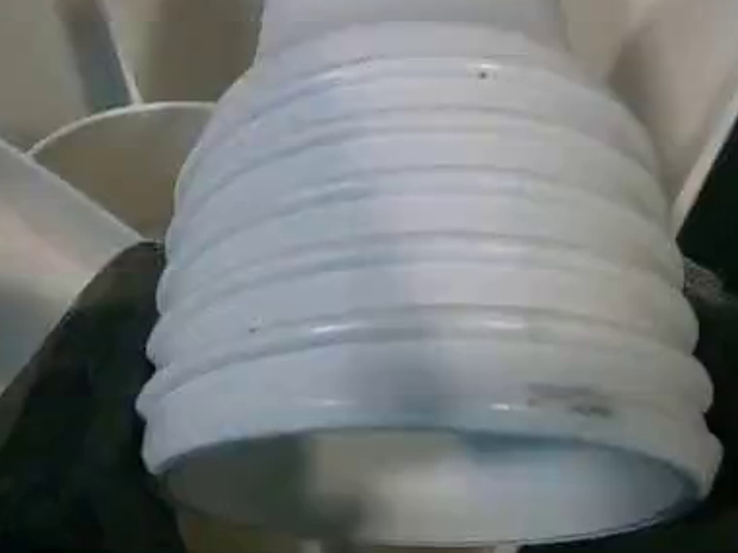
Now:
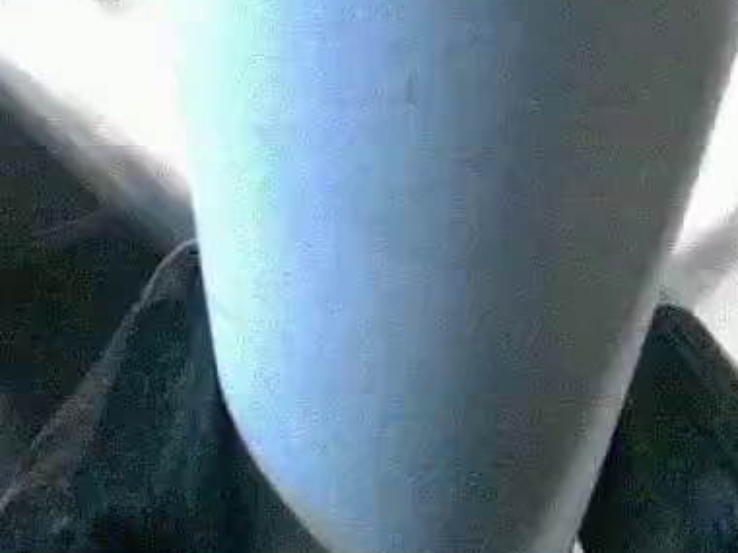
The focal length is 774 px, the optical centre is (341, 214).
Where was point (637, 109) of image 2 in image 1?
moved
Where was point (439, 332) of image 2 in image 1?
moved
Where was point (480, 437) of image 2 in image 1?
moved
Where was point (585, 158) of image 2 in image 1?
moved
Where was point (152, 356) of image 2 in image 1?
on the gripper
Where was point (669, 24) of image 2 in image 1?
moved
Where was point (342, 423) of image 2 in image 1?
moved
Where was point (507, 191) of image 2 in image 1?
moved
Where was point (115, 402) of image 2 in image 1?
on the gripper
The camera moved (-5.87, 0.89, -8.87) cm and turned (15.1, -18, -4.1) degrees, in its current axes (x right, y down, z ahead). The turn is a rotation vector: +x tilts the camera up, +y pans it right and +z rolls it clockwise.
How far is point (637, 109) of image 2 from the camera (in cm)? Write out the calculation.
Same point in image 1: it moved, so can't triangulate
Depth ≈ 4.6 cm
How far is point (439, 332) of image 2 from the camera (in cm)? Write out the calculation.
Same point in image 1: it moved, so can't triangulate
Depth ≈ 5.5 cm
